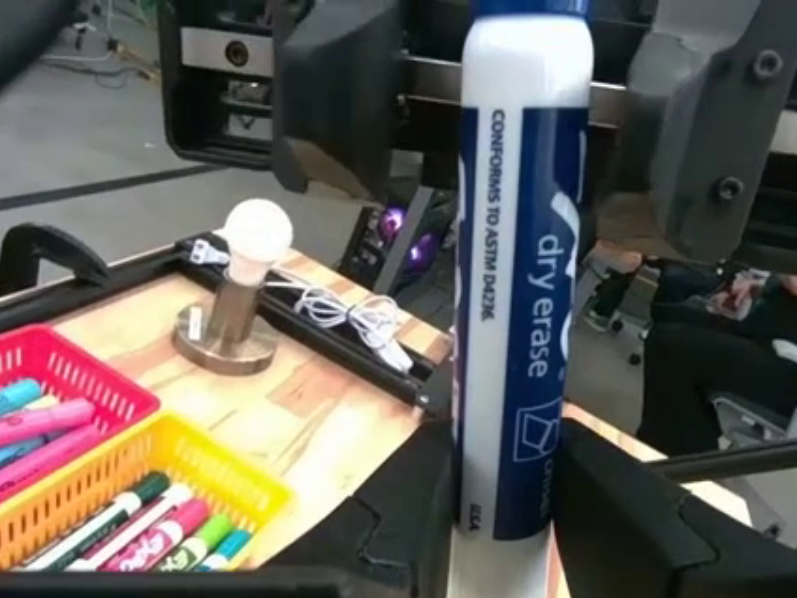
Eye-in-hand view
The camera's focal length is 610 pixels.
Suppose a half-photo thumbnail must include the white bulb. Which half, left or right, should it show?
left

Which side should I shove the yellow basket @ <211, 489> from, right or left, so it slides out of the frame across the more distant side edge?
left

